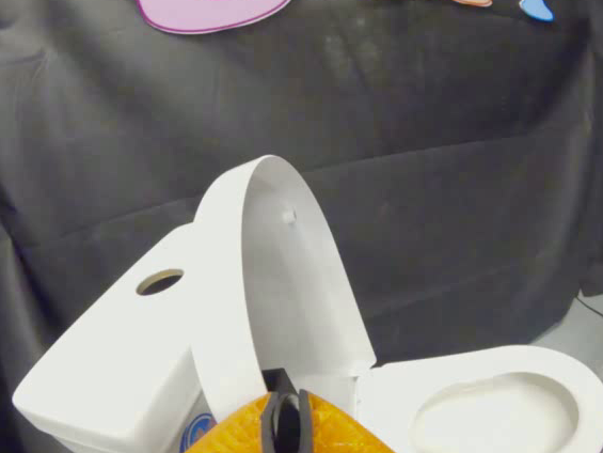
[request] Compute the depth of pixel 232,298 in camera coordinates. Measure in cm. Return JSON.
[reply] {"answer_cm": 13.4}
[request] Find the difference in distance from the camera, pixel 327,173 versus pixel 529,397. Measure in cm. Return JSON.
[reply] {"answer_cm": 21.5}
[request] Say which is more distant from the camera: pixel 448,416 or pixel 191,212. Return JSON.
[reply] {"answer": "pixel 191,212"}
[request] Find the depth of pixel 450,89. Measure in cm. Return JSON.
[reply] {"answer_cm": 61.0}
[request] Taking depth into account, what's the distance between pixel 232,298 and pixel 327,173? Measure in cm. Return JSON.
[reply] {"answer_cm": 50.5}
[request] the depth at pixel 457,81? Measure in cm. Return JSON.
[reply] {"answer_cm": 60.6}
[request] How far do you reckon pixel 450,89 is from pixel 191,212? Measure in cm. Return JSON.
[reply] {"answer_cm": 56.5}
